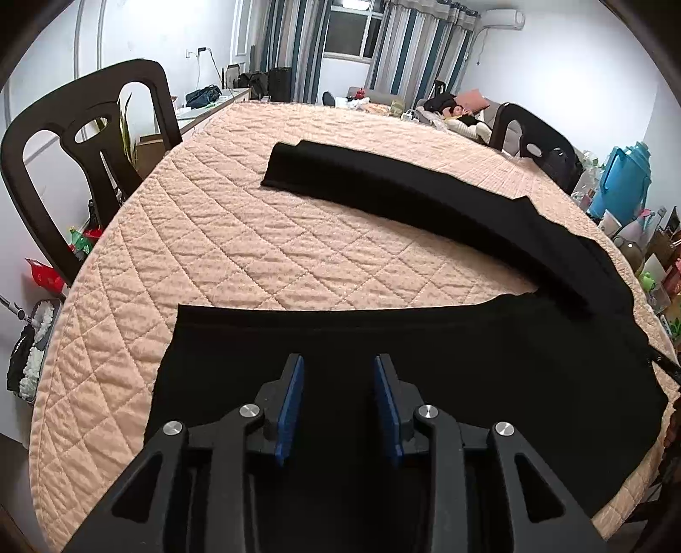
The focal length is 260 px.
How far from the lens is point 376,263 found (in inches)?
7.38

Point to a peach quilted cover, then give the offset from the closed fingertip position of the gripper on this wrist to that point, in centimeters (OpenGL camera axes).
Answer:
(264, 238), offset (-5.3, 7.5, -5.5)

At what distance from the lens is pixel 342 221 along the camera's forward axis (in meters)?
0.21

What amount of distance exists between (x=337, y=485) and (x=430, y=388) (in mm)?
71

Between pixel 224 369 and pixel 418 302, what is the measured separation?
128 mm

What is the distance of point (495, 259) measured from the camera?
0.701ft

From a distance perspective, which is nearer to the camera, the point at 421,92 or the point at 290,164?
the point at 290,164

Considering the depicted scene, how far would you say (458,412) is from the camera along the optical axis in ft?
0.40

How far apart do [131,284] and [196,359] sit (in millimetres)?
82

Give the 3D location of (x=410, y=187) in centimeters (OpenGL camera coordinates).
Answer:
(6.3, 9.0, -20.7)

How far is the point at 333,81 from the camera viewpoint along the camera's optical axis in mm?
3021

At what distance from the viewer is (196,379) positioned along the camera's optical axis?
0.375 feet

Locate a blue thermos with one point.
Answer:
(626, 179)

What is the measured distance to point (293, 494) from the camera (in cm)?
8.9

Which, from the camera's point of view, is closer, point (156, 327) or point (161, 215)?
point (156, 327)

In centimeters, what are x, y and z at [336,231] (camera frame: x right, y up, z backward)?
(0.0, 4.8, -20.3)

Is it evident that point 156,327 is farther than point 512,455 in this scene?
Yes

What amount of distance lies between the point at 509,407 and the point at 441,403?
0.05m

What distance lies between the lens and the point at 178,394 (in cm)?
10.7
